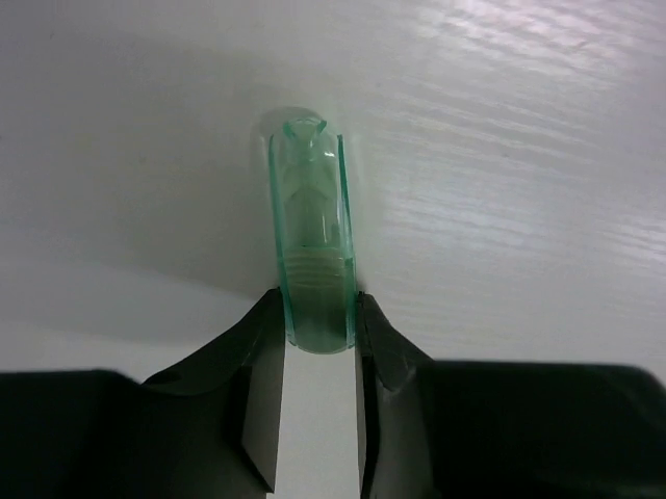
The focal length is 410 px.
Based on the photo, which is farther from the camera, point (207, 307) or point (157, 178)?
point (207, 307)

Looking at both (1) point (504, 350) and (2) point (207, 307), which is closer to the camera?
(2) point (207, 307)

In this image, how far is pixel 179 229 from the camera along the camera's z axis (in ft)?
0.42

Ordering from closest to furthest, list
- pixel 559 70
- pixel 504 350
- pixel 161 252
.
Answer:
pixel 559 70 → pixel 161 252 → pixel 504 350

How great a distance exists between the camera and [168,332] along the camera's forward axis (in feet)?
0.51

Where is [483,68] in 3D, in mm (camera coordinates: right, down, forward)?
(39, -48, 107)

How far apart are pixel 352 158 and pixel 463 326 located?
0.280 feet

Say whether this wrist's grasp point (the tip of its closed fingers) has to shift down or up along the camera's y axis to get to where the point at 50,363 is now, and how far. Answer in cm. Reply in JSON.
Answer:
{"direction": "down", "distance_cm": 2.7}

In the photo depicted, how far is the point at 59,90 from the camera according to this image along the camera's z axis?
105 mm

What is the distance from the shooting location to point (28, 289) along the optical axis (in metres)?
0.14

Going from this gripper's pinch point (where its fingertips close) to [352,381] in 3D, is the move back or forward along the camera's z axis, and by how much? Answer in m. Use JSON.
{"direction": "forward", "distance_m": 0.029}

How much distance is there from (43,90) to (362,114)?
84 mm

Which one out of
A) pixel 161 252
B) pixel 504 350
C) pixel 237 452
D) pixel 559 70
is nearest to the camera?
pixel 237 452

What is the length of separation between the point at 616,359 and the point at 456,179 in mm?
125

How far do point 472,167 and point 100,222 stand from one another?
117mm

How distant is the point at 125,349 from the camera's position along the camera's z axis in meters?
0.16

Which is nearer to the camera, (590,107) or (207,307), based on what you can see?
(590,107)

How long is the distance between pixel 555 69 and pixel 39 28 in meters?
0.13

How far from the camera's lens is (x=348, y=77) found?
0.350 ft

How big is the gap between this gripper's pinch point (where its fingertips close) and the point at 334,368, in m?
0.04

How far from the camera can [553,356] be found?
6.94 inches

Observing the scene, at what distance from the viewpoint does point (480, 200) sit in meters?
0.13

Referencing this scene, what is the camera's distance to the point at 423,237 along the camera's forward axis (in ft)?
0.45

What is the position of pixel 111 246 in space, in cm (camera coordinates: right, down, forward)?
(-7.4, -0.1, 13.3)

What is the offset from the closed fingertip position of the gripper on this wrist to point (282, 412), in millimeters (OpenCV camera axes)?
(-19, 57, 40)

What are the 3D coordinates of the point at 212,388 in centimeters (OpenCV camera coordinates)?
(-1.9, 2.1, 6.3)

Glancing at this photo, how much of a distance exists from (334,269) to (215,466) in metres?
0.08
